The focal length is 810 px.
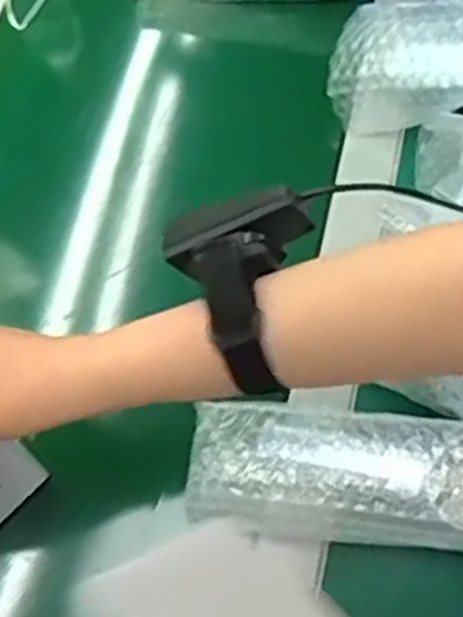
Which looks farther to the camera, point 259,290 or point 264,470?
point 264,470

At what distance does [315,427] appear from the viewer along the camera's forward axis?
467mm

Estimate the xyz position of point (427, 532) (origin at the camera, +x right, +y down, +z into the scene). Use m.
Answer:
(0.107, 0.122, 0.444)

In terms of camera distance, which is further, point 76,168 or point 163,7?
point 76,168

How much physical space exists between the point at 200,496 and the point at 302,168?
2.717 ft

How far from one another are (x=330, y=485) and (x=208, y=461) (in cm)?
7.0

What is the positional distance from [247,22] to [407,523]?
0.433 m

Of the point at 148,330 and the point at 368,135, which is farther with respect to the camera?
the point at 368,135

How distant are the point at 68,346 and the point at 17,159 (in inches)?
21.27

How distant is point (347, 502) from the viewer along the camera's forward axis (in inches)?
17.46

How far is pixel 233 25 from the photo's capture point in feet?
2.214

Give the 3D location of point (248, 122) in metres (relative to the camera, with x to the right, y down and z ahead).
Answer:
(0.025, -0.275, 1.180)

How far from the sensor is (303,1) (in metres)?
0.649

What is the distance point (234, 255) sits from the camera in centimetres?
36.2

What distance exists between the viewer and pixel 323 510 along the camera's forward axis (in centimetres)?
44.8

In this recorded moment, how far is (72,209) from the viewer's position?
3.574 feet

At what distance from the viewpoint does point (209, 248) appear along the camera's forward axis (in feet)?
1.200

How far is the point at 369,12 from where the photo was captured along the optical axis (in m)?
0.581

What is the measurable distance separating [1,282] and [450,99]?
1.812ft

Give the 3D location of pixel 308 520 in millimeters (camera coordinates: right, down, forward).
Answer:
(43, 117, 455)

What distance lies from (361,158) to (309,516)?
0.281m

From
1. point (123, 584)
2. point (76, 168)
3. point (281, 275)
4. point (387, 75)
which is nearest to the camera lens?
point (123, 584)

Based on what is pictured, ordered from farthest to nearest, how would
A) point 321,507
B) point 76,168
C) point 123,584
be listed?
1. point 76,168
2. point 321,507
3. point 123,584
